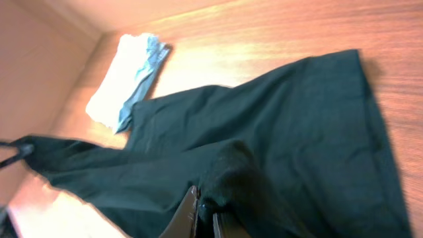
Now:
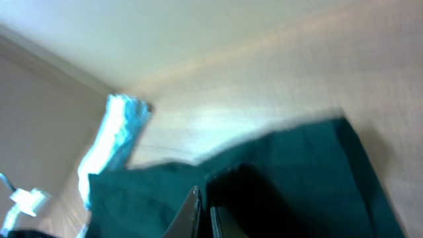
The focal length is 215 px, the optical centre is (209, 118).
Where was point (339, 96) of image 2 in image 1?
[353, 31]
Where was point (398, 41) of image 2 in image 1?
out of view
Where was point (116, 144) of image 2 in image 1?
[140, 75]
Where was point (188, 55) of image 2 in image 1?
out of view
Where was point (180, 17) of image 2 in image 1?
out of view
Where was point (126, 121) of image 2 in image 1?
[149, 55]
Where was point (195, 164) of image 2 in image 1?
[234, 84]
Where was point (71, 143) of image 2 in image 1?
[61, 83]
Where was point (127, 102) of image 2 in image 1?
[148, 38]
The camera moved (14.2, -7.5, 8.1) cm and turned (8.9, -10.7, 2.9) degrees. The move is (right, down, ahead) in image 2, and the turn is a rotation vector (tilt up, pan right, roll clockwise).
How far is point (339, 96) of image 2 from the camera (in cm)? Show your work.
In image 1: (353, 31)
Lens distortion: small
Without the rotation = (353, 31) rotated by (-8.9, 10.7, -2.9) degrees = (405, 49)
Shift in x = 405 - 339 = 66 px
Pixels from centre = 405 - 209 = 196 px
Depth = (focal length * move right - pixels from centre * move ahead) / shift = (215 * 14.2 - 196 * 8.1) / 66 = (3053 - 1587.6) / 66 = 1465.4 / 66 = 22.2 cm
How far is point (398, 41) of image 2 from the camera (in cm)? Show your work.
In image 1: out of view, so can't triangulate
Depth: about 20.0 cm
